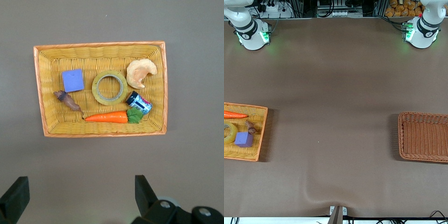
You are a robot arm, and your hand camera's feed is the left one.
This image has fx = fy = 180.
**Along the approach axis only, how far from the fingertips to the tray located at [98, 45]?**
~39.2 cm.

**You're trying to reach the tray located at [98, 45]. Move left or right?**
Right.

